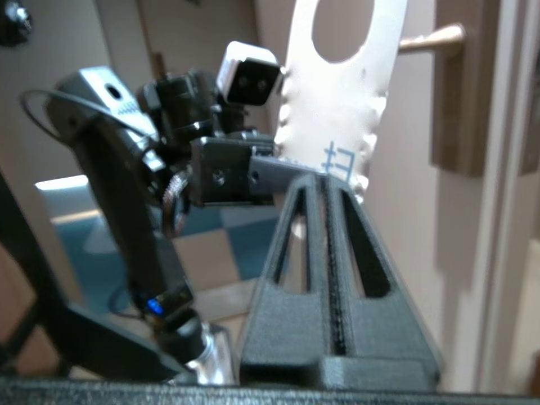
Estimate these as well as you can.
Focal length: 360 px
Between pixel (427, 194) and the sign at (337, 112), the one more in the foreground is the sign at (337, 112).
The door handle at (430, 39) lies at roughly 0.377m from the camera.
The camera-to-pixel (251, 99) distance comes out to 0.315m.
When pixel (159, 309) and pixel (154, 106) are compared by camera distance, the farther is pixel (159, 309).
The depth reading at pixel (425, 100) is 0.476m.
